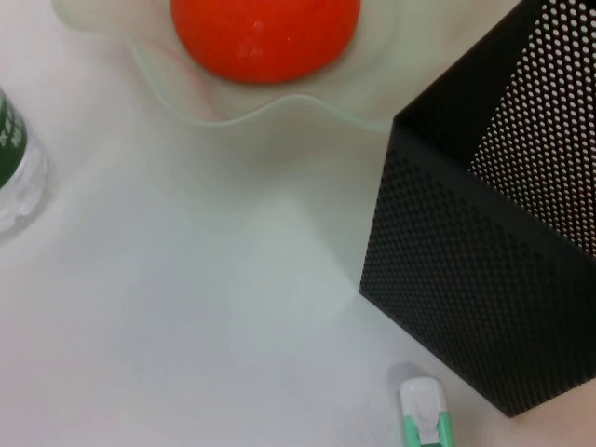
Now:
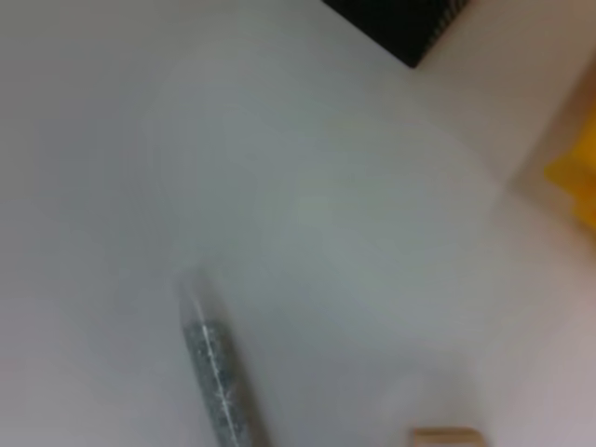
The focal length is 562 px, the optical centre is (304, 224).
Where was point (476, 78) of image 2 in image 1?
[580, 432]
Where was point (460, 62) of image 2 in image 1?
[561, 413]
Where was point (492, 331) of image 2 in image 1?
out of view
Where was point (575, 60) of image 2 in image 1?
out of view
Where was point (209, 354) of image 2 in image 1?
out of view
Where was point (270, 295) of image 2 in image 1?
out of view
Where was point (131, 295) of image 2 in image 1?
out of view
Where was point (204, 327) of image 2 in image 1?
out of view
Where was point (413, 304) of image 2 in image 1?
out of view
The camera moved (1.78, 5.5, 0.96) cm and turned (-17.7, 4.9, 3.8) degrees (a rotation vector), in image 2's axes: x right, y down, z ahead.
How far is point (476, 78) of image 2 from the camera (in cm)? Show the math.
In image 1: (580, 432)
Lens distortion: small
Without the rotation = (580, 432) rotated by (17.7, -4.9, -3.8) degrees = (515, 231)
Disparity in y = 231 - 78 = 153 px
Pixels from centre = 231 - 224 = 7 px
Depth = (focal length × move down - pixels from centre × move ahead) / disparity = (562 × 5.5 - 7 × 0.96) / 153 = (3091 - 6.72) / 153 = 3084.28 / 153 = 20.2 cm
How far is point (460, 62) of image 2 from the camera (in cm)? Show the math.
In image 1: (561, 413)
Lens distortion: small
Without the rotation = (561, 413) rotated by (17.7, -4.9, -3.8) degrees = (500, 215)
Disparity in y = 215 - 62 = 153 px
Pixels from centre = 215 - 224 = -9 px
Depth = (focal length × move down - pixels from centre × move ahead) / disparity = (562 × 5.5 - (-9) × 0.96) / 153 = (3091 - (-8.64)) / 153 = 3099.64 / 153 = 20.3 cm
